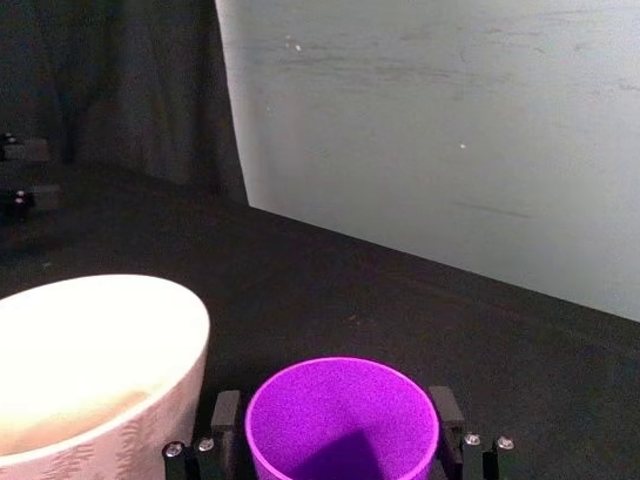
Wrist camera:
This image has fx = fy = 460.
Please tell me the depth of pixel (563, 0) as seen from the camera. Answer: about 554 mm
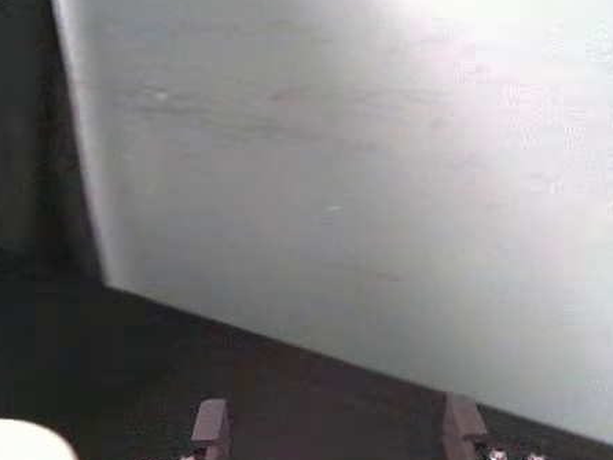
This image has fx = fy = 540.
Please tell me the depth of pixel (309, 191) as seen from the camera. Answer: about 802 mm
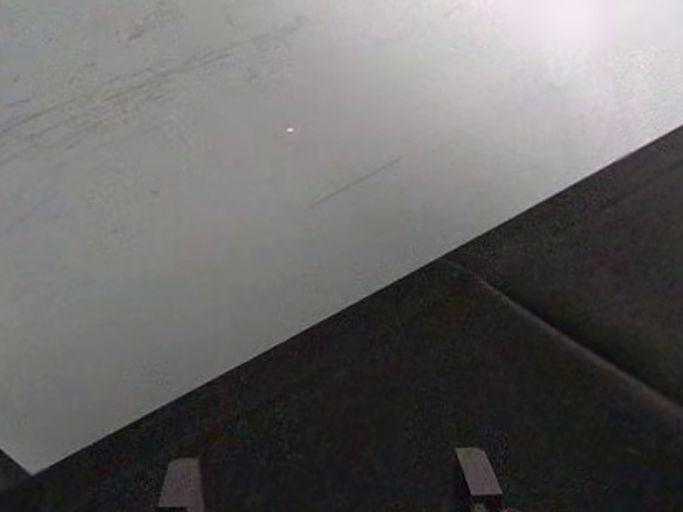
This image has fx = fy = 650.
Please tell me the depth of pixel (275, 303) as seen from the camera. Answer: about 763 mm
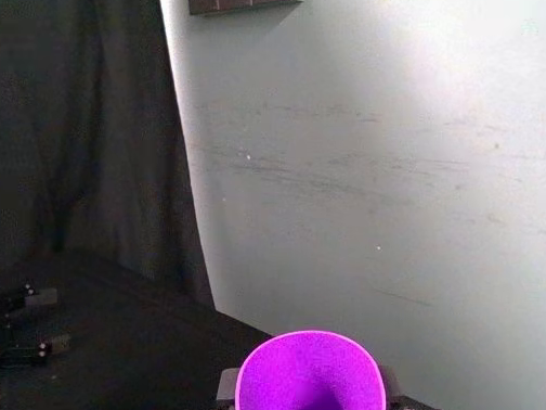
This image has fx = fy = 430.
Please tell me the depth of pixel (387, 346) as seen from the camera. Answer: about 848 mm
